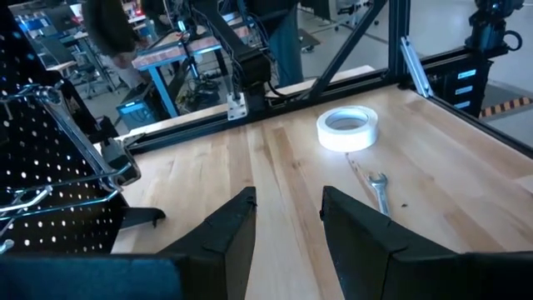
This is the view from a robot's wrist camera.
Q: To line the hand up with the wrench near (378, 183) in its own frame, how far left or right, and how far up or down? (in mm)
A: 157mm right, 130mm down
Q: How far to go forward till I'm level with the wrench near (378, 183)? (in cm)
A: 27.3cm
